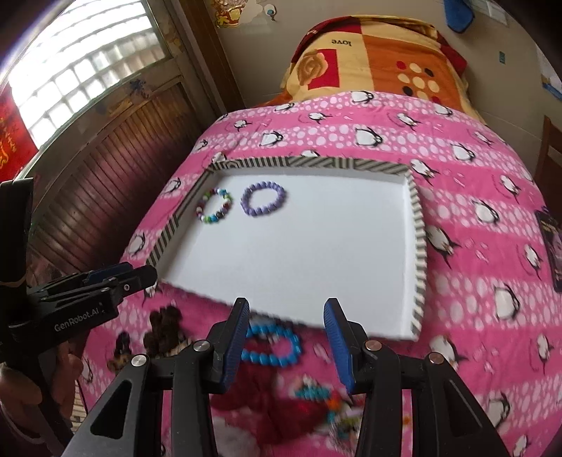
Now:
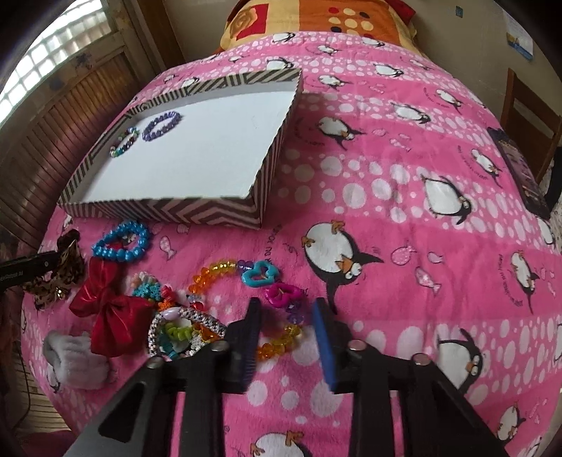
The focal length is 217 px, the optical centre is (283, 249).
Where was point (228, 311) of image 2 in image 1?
hidden
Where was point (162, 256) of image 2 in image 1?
[319, 362]
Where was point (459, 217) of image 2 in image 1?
[511, 317]
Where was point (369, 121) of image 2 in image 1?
[461, 230]
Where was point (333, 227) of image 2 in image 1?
[444, 338]
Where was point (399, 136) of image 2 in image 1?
[481, 246]
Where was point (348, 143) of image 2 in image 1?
[451, 260]
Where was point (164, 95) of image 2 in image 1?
[259, 159]
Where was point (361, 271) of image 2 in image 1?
[458, 368]
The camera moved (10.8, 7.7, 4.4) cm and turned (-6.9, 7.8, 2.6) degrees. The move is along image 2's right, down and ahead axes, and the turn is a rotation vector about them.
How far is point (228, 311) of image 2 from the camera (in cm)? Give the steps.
In image 1: hidden, so can't triangulate
Estimated depth ~ 12.8 cm
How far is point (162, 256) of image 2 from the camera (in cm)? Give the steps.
In image 1: (319, 362)
Lens distortion: too large to triangulate
Estimated depth ~ 15.2 cm
